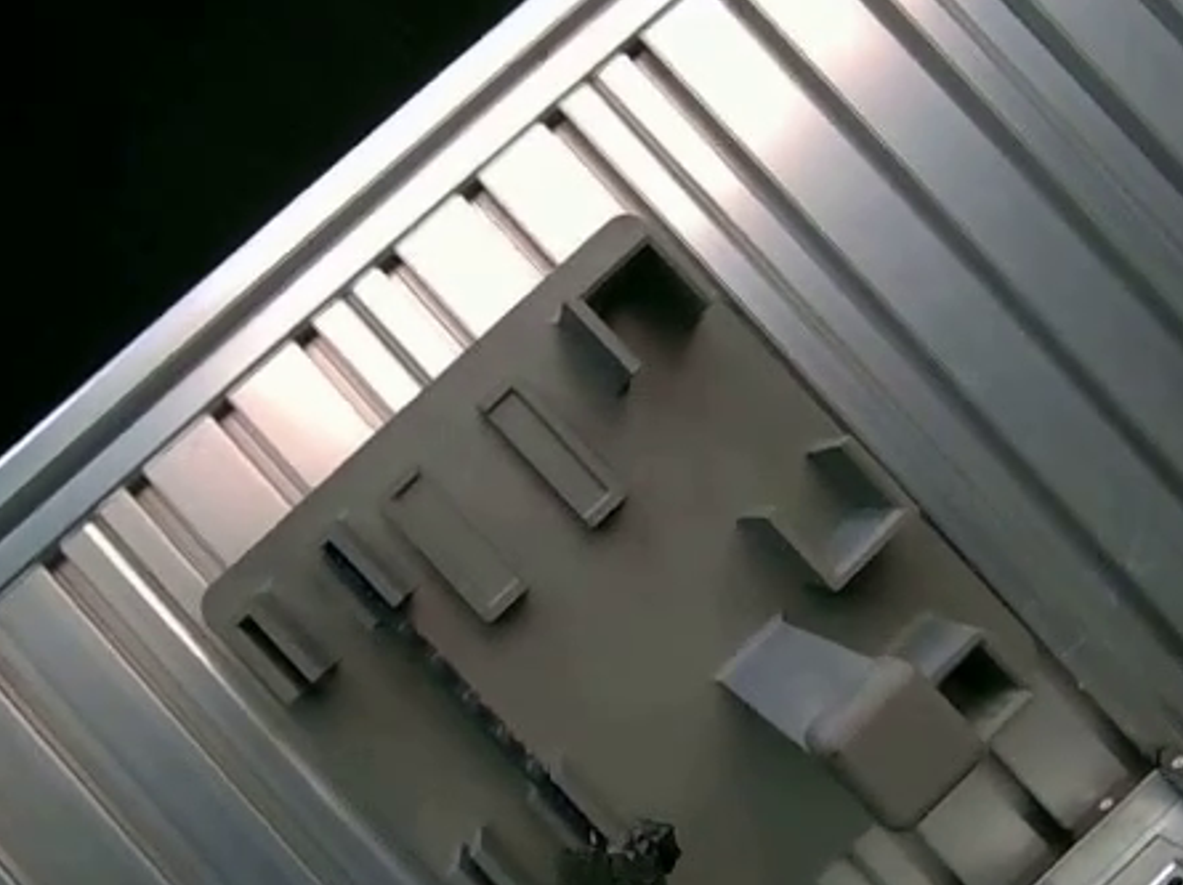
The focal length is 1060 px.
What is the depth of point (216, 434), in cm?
37.5
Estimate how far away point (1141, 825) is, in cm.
36.1
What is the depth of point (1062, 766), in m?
0.375
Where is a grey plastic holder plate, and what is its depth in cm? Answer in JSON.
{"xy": [506, 604], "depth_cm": 35.5}
